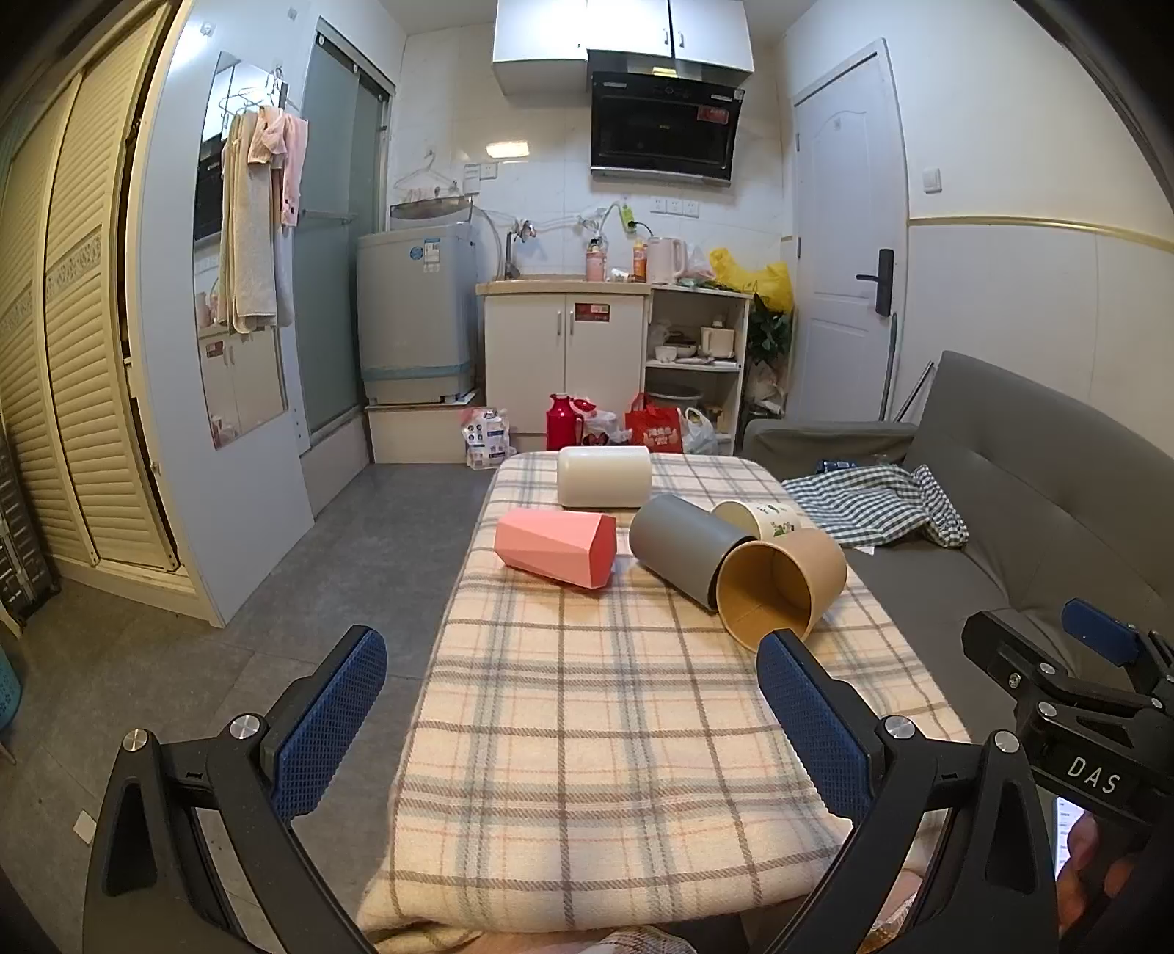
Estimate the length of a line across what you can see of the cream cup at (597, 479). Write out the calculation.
Real size ~ 10.4 cm
Edges: (557, 479), (651, 479)
Size in the image = 651 - 557 = 94 px
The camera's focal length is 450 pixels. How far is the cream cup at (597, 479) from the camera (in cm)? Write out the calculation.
Distance = focal length * real size / size in the image = 450 * 10.4 / 94 = 49.8 cm
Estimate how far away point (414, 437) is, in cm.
198.1
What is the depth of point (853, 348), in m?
1.488
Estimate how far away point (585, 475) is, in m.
0.493
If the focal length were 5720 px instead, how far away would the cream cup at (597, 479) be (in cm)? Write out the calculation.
Distance = focal length * real size / size in the image = 5720 * 10.4 / 94 = 632.9 cm
